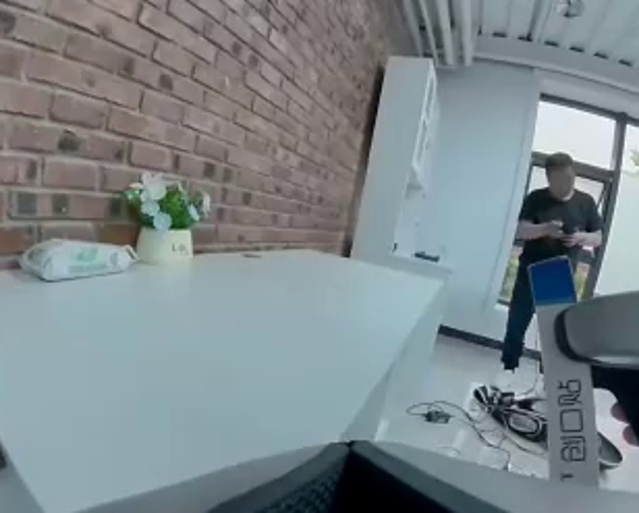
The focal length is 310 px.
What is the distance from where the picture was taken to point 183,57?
668 mm

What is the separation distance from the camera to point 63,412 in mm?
175

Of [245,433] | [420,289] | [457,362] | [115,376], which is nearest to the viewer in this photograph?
[245,433]

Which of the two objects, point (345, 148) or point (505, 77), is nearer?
point (345, 148)

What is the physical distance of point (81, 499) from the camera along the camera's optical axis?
0.116m

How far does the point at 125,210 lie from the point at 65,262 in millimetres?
238

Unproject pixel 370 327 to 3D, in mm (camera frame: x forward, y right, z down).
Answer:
(497, 83, 115)

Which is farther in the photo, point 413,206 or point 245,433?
point 413,206

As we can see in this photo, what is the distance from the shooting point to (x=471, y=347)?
8.429 feet

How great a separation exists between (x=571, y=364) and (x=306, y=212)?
132.4cm

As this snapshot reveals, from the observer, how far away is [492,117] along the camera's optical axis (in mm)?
2609

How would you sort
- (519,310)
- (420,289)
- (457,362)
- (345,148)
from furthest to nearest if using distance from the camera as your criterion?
1. (457,362)
2. (519,310)
3. (345,148)
4. (420,289)

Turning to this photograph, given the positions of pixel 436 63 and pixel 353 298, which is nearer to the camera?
pixel 353 298

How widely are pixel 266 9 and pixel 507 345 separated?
227.5 centimetres

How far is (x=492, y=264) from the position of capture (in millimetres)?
2683

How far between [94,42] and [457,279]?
116.19 inches

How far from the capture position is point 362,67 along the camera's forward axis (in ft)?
5.136

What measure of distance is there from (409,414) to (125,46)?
5.719 feet

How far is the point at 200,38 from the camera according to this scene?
27.21 inches

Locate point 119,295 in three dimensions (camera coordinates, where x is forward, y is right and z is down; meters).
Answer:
(0.423, -0.298, 0.052)

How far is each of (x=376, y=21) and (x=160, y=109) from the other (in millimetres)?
1527

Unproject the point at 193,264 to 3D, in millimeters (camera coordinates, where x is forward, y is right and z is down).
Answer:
(708, -293, 16)

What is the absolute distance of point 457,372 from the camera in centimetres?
200.0
